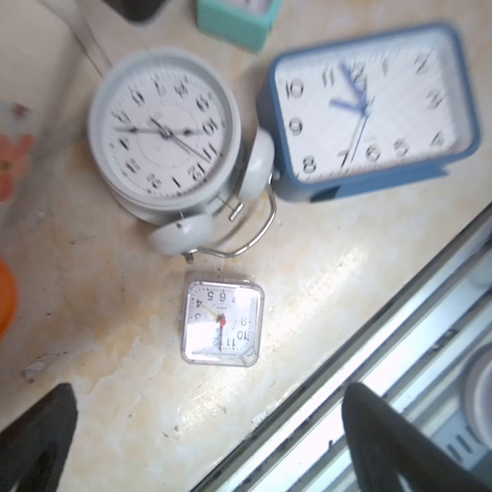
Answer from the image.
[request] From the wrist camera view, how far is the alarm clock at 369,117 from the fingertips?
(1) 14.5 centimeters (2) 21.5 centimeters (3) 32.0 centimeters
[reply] 2
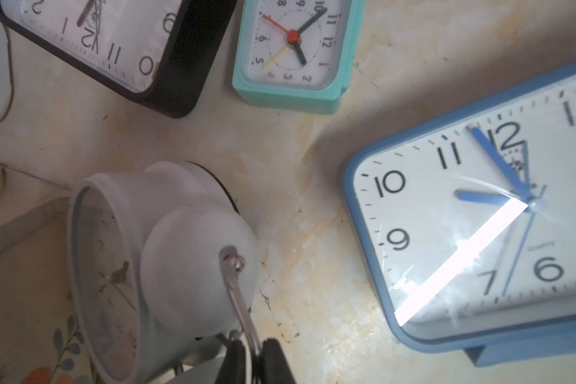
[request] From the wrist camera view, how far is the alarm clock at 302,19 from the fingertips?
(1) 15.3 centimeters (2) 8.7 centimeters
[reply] 1
